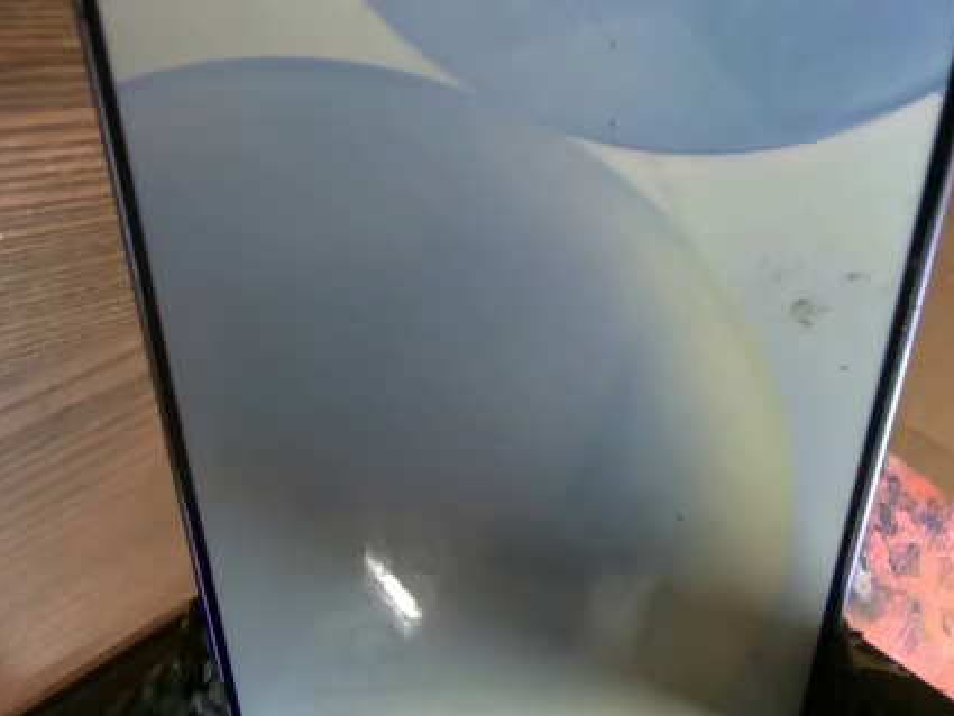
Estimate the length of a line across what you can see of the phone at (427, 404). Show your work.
Real size: about 7.4 cm
Opposite edges: (160, 404), (892, 404)
Size in the image = 892 - 160 = 732 px
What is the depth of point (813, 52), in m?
0.06
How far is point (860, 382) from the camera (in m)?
0.07
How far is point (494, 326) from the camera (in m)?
0.07
